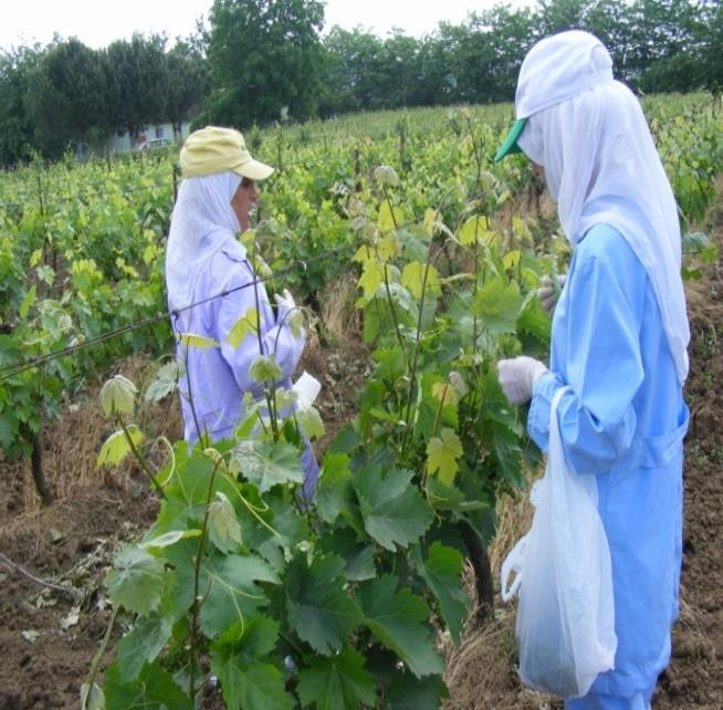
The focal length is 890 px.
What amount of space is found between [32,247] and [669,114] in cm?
1555

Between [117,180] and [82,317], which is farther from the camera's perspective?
[117,180]

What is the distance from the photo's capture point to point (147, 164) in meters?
17.8

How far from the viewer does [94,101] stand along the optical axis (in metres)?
48.8

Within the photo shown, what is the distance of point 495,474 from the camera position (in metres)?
2.61

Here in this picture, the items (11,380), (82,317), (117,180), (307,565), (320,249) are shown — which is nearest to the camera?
(307,565)

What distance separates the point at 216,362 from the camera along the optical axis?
2635 mm

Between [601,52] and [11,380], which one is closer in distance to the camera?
[601,52]

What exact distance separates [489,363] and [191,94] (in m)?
54.8

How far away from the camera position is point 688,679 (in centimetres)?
285

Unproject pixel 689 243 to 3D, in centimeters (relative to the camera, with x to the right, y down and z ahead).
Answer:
(191, -65, 518)

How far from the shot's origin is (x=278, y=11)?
60531 millimetres

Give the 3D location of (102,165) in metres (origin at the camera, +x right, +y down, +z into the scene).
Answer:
(-6.53, -4.78, 22.42)

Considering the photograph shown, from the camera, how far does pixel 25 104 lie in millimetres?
50500

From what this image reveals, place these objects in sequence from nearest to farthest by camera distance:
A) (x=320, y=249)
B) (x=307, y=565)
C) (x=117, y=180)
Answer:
(x=307, y=565) < (x=320, y=249) < (x=117, y=180)

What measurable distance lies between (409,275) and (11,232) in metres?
5.87

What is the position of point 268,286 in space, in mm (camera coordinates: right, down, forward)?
(-358, -260, 3408)

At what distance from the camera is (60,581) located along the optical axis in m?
3.64

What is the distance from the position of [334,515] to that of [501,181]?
2.02 m

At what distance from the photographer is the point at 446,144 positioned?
502 inches

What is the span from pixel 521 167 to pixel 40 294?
5063 millimetres

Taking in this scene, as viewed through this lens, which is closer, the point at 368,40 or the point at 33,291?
the point at 33,291

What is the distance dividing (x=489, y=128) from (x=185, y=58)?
4486 cm
